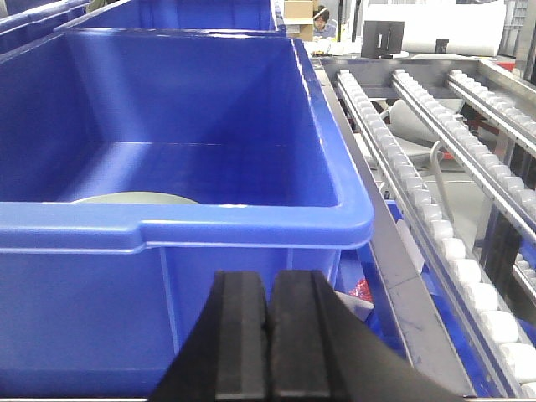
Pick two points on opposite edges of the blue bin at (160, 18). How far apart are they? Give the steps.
Physical size ≈ 33.8 cm
Edges: (79, 18), (280, 18)
Apparent size = 280 - 79 = 201 px
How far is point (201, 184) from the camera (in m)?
0.560
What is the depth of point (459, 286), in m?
0.431
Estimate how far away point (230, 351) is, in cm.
8.0
